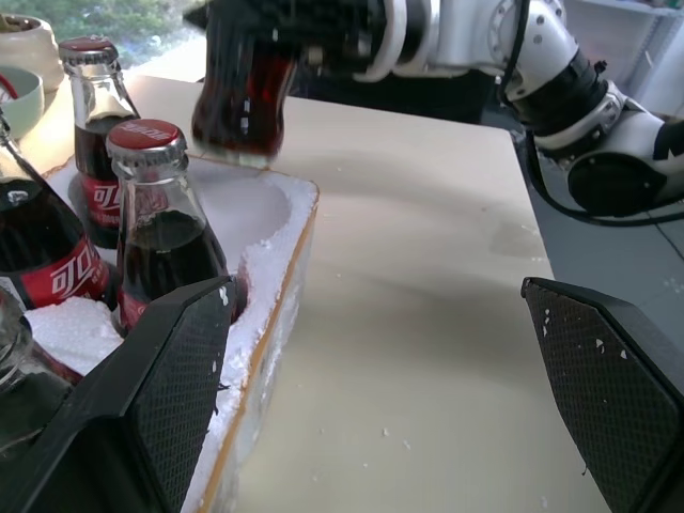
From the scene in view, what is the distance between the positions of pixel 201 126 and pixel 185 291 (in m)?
0.206

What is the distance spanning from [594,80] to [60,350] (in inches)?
14.98

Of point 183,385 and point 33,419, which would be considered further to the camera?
point 33,419

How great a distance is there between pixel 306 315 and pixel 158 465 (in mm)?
261

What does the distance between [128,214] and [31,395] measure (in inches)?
2.91

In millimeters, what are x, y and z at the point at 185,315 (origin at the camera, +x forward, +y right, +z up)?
(74, -27, -10)

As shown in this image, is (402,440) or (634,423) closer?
(634,423)

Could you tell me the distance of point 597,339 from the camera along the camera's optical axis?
73 mm

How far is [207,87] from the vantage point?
0.251 m

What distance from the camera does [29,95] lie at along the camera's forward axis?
1.520ft

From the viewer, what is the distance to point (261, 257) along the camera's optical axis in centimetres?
23.0

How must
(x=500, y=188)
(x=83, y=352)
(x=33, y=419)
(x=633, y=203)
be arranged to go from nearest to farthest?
(x=33, y=419) → (x=83, y=352) → (x=633, y=203) → (x=500, y=188)

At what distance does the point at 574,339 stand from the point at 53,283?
204 millimetres

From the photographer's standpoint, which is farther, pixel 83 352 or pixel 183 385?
pixel 83 352

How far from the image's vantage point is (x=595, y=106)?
0.318 m

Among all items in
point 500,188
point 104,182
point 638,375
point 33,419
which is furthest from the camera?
point 500,188

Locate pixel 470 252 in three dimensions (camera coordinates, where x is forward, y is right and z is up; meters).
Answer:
(0.402, 0.123, 0.005)

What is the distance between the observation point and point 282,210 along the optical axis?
263mm

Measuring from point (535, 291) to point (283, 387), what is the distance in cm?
21.1

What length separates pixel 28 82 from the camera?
0.496 meters

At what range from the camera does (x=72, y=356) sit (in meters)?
0.176

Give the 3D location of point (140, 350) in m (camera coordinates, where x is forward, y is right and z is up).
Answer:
(0.065, -0.031, -0.014)

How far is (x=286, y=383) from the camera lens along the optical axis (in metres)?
0.280
